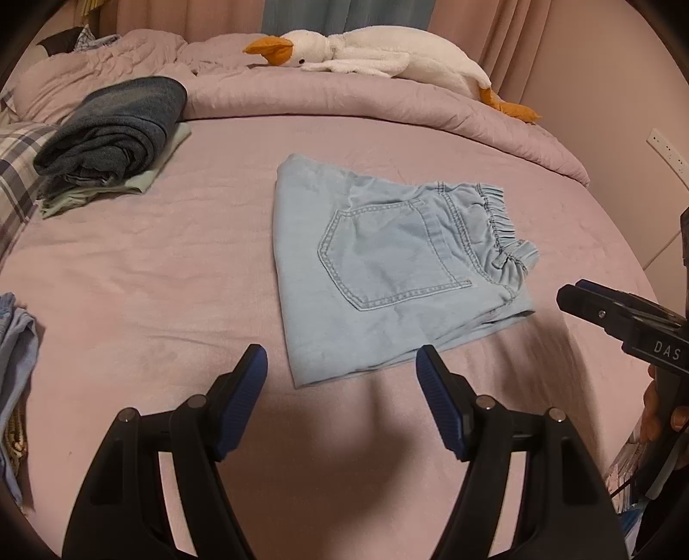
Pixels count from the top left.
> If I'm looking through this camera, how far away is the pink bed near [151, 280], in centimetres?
~17.1 cm
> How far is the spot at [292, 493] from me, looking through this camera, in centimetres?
~11.0 cm
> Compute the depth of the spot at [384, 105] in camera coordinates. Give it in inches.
~15.9 in
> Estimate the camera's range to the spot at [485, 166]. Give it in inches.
~15.6 in
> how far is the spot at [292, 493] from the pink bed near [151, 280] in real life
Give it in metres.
~0.182 m
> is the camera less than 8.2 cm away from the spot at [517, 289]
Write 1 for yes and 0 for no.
0
